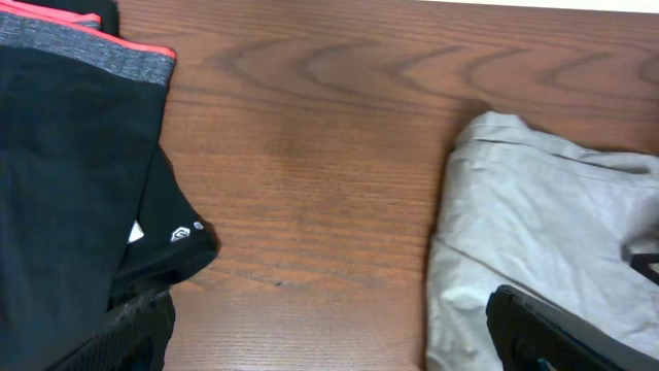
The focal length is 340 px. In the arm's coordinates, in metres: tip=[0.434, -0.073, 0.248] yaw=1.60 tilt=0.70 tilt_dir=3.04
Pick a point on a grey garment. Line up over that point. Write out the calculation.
Grey garment: at (550, 201)
Going straight down, the gripper lands at: (304, 277)
Gap right in the picture ≈ 0.264 m
Gap up in the picture ≈ 0.081 m
Picture right, in the arm's axes = (cos(yaw), sin(yaw)) = (cos(1.60), sin(1.60)) = (-0.029, 1.000)
Picture up, in the arm's axes = (-sin(yaw), cos(yaw)) = (-1.000, -0.029)
Move = gap right · picture right + gap up · picture up = 0.264 · (-0.029, 1.000) + 0.081 · (-1.000, -0.029) = (-0.089, 0.262) m
Target = tip + move = (0.434, -0.073) + (-0.089, 0.262) = (0.345, 0.189) m
Distance to move = √((-0.089)² + 0.262²) = 0.277 m
Lined up to begin with (within 0.02 m)? 0.277 ≥ 0.02, so no
